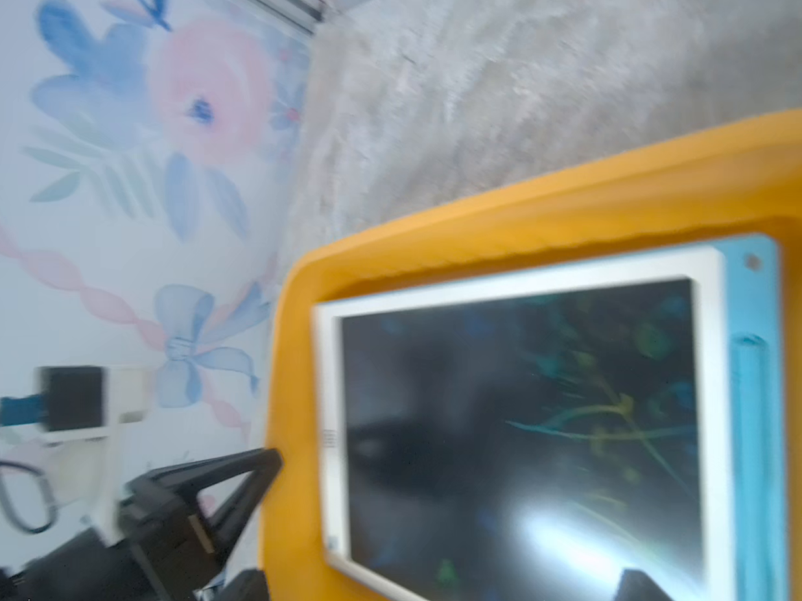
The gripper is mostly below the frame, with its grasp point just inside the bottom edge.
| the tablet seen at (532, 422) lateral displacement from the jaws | 0.039 m right. |
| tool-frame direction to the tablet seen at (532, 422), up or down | Down. |
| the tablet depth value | 0.220 m. |
